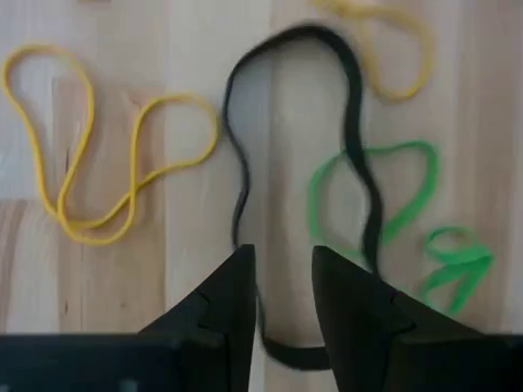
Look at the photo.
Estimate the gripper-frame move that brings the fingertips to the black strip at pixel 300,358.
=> Right 1.1 cm; down 6.7 cm; forward 2.9 cm
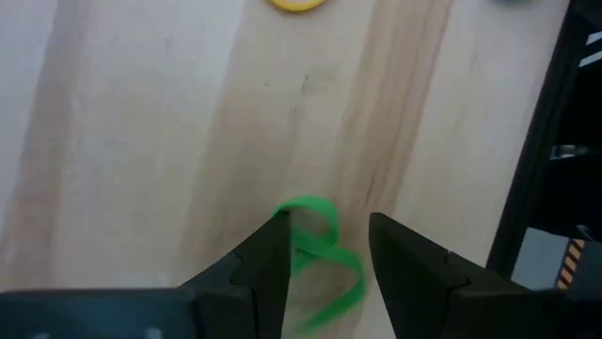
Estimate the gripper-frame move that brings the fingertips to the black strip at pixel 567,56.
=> Right 11.6 cm; up 5.8 cm; forward 5.9 cm
